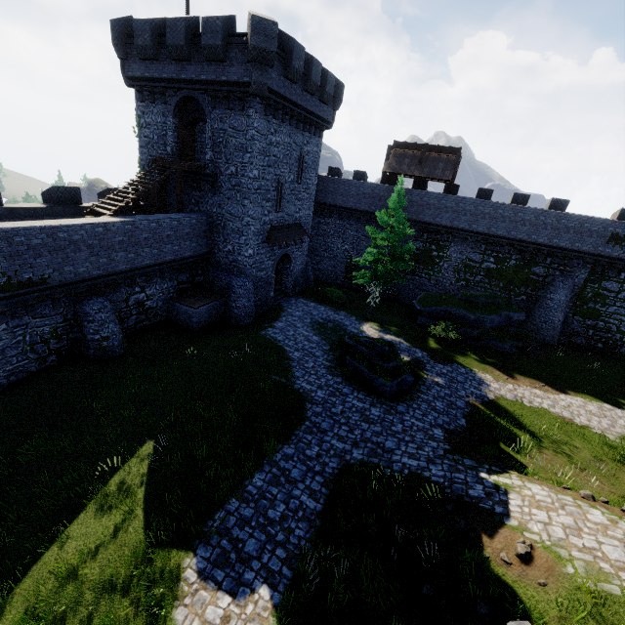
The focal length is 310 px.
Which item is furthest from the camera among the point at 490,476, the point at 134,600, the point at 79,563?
the point at 490,476

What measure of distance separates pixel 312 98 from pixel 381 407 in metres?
21.0

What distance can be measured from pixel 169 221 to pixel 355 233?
1885 cm

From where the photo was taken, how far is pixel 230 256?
21.7 meters

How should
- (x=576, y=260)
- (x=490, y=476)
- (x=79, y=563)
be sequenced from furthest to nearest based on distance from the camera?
(x=576, y=260)
(x=490, y=476)
(x=79, y=563)

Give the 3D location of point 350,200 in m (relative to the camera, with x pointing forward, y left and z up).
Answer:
(30.56, -3.68, 10.94)

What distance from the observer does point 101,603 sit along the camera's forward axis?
777cm

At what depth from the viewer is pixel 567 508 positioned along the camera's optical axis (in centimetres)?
891

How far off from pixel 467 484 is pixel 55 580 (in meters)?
12.0

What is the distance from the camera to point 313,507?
10.4 meters

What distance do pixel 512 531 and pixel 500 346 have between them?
57.8ft

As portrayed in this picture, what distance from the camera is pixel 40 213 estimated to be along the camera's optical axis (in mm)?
15852

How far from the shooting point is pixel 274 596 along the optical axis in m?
8.03

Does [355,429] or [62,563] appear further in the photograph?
[355,429]

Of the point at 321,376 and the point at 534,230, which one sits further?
the point at 534,230

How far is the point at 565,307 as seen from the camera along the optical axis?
25.7 meters

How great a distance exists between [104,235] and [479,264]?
2824 cm

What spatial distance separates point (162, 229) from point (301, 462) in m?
14.6

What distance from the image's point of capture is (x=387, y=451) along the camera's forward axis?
12281mm

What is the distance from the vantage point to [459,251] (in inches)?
1118

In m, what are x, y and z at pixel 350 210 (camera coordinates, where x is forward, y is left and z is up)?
(31.02, -3.73, 10.13)

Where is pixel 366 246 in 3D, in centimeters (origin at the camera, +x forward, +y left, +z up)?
(3180, -551, 671)

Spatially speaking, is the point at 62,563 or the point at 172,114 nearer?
the point at 62,563
